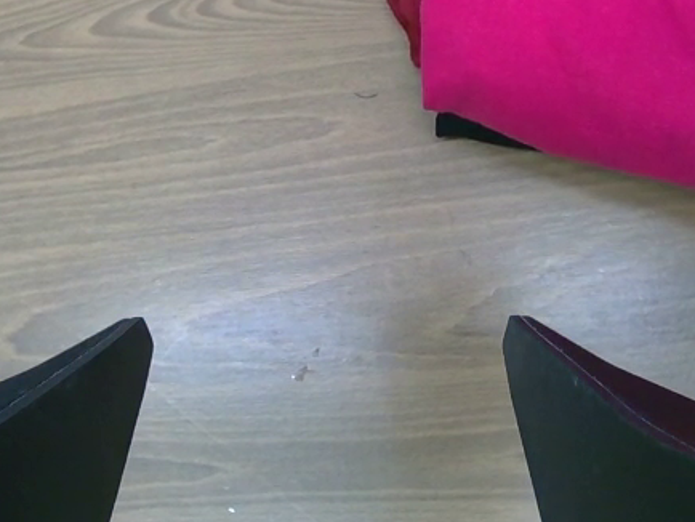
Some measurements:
Which sits in front relative to the camera, the spot at pixel <149, 324> or the spot at pixel <495, 20>? Reply in plain English.
That's the spot at pixel <495, 20>.
the depth at the spot at pixel <143, 457>, in millimeters? Roughly is fine. Reply in plain English.
323 mm or so.
What's the camera's distance to the spot at pixel <58, 506>, in millimeters? Roughly is fine. Reply in plain English.
Estimated at 105 mm.
